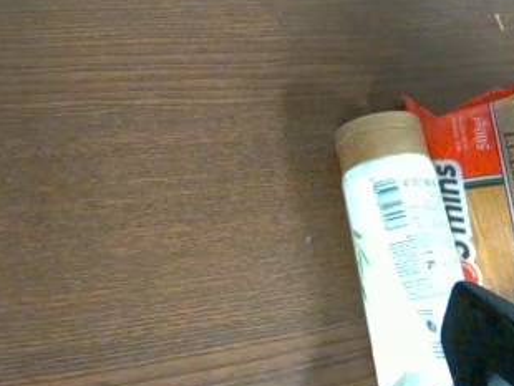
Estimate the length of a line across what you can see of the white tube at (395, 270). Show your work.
True size ≈ 4.9 cm
Edges: (359, 277), (457, 260)
Size in the image = √((457 − 359)² + (277 − 260)²) = 99 px
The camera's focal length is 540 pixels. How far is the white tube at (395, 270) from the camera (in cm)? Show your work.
Distance = focal length × true size / size in the image = 540 × 4.9 / 99 = 26.7 cm
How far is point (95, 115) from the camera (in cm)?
32.9
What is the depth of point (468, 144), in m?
0.300
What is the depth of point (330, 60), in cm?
35.8
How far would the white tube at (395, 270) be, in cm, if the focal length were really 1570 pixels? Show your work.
Distance = focal length × true size / size in the image = 1570 × 4.9 / 99 = 77.7 cm
